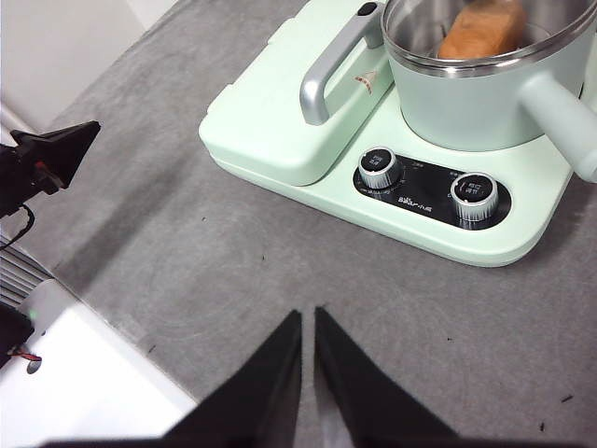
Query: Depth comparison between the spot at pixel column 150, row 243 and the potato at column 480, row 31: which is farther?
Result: spot at pixel column 150, row 243
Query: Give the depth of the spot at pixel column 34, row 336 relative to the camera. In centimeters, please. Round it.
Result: 49
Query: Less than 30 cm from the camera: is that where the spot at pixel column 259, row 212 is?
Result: No.
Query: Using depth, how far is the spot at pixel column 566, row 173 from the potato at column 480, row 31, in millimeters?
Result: 124
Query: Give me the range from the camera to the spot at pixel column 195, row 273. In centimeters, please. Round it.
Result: 46
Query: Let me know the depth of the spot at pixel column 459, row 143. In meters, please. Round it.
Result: 0.35
